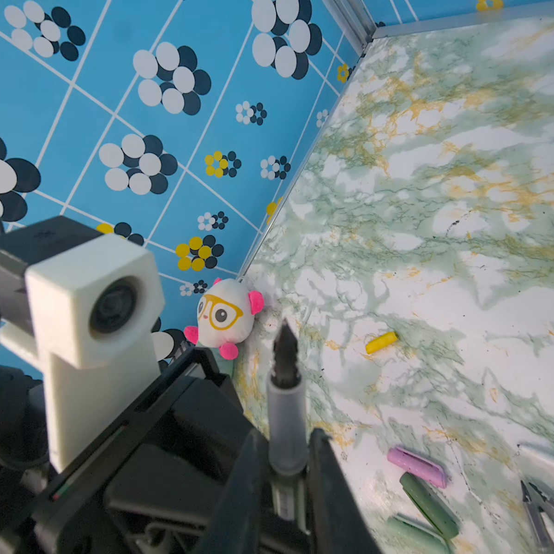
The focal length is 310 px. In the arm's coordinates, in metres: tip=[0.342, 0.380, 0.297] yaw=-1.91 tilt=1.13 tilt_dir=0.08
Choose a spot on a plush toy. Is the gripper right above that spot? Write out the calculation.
Plush toy: at (229, 304)
Going straight down, the gripper lands at: (481, 454)
Error right in the image ≈ -0.297 m
Error up in the image ≈ 0.198 m
Image right, in the arm's axes = (cos(yaw), sin(yaw)) = (cos(-1.91), sin(-1.91)) = (-0.333, -0.943)
Image up, in the arm's axes = (-sin(yaw), cos(yaw)) = (0.943, -0.333)
Move = error right × image right + error up × image up = -0.297 × (-0.333, -0.943) + 0.198 × (0.943, -0.333) = (0.286, 0.214) m
Goal = tip + move = (0.342, 0.380) + (0.286, 0.214) = (0.628, 0.594) m
Length of the move = √(0.286² + 0.214²) = 0.357 m
Lined up (within 0.02 m)? 0.357 ≥ 0.02, so no
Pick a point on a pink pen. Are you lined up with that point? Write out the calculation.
Pink pen: at (414, 464)
Going straight down, the gripper lands at: (481, 454)
Error right in the image ≈ -0.060 m
Error up in the image ≈ -0.008 m
Image right, in the arm's axes = (cos(yaw), sin(yaw)) = (cos(-1.91), sin(-1.91)) = (-0.333, -0.943)
Image up, in the arm's axes = (-sin(yaw), cos(yaw)) = (0.943, -0.333)
Move = error right × image right + error up × image up = -0.060 × (-0.333, -0.943) + (-0.008) × (0.943, -0.333) = (0.012, 0.059) m
Goal = tip + move = (0.342, 0.380) + (0.012, 0.059) = (0.354, 0.439) m
Length of the move = √(0.012² + 0.059²) = 0.060 m
Lined up (within 0.02 m)? 0.060 ≥ 0.02, so no
